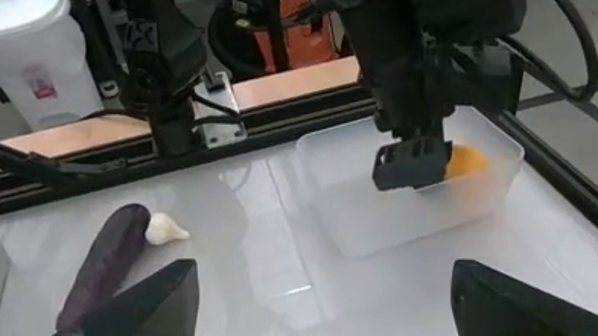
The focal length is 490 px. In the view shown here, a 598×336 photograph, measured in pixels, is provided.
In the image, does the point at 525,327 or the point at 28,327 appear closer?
the point at 525,327

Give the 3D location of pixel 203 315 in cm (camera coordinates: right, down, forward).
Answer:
(-8.4, 12.9, 42.2)

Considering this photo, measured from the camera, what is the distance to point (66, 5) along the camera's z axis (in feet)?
6.931

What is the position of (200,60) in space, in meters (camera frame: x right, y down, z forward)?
(-0.107, -0.116, 0.534)

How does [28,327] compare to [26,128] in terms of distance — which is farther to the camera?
[26,128]

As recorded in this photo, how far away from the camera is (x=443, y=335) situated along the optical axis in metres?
0.383

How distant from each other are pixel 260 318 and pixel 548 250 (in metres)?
0.261

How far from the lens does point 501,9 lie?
340mm

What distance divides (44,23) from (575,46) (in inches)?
97.74

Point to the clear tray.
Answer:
(403, 206)

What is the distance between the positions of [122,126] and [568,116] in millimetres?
1961

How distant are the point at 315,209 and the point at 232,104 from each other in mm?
217

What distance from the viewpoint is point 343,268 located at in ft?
1.472

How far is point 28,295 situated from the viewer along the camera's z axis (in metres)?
0.460

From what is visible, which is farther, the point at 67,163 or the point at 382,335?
the point at 67,163

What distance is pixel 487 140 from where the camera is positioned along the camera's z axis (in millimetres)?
493

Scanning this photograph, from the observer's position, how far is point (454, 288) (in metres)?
0.106

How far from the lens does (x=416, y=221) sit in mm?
454
